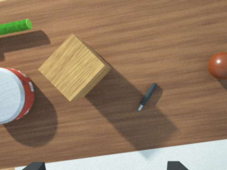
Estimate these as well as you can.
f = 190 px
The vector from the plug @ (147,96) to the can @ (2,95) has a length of 0.22 metres.
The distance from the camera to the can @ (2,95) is 0.29 metres.
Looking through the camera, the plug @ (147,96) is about 0.29 metres away.
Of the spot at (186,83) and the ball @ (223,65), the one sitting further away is the spot at (186,83).
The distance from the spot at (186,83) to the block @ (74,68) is 0.17 metres.
